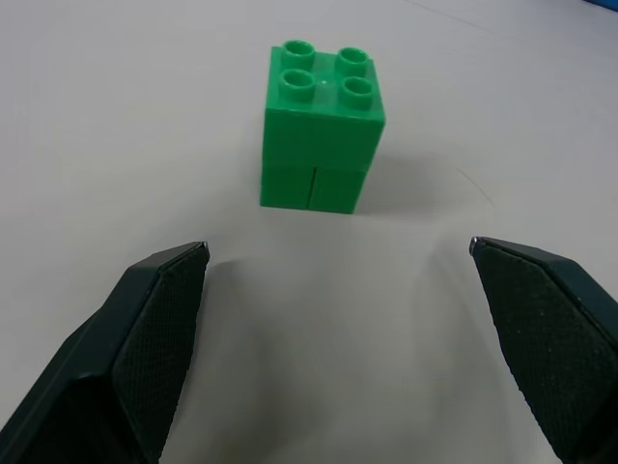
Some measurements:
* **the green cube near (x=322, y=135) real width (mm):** 30
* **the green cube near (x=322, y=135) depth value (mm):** 102
